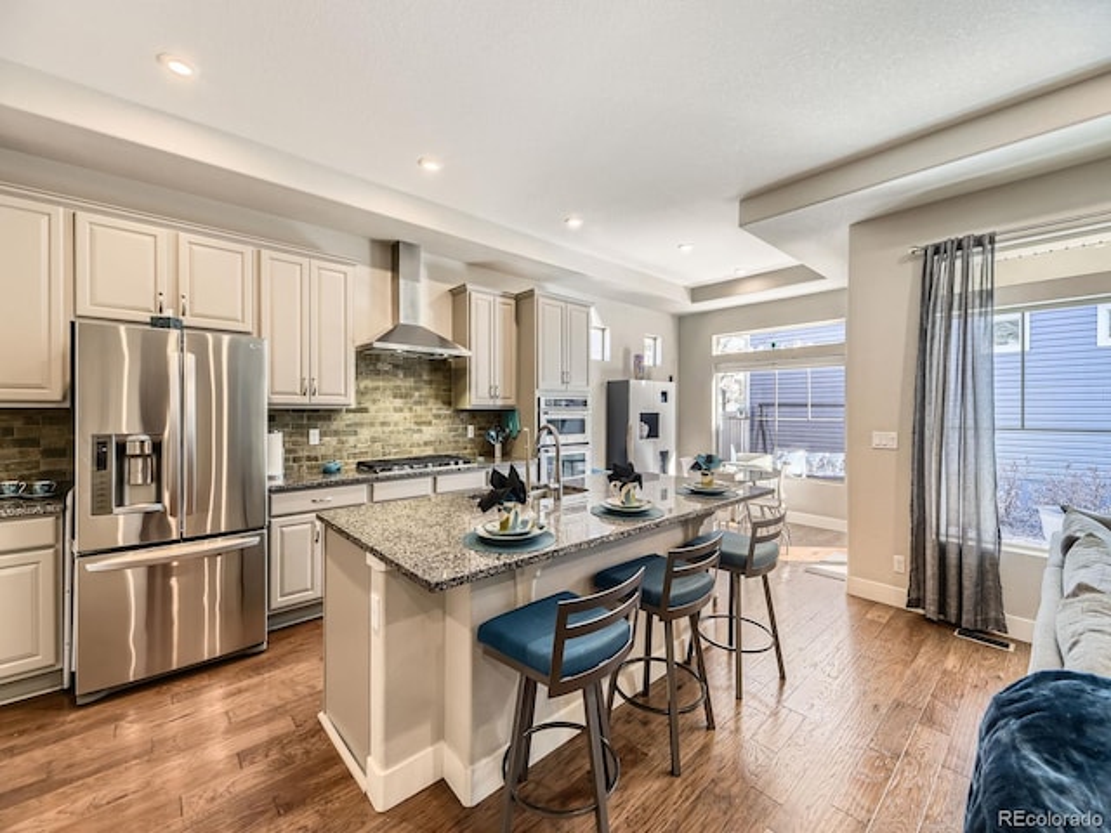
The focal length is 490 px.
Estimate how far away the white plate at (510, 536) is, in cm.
176.7
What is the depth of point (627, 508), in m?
2.209
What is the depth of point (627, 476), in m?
2.316
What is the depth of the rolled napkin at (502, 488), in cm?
182.7
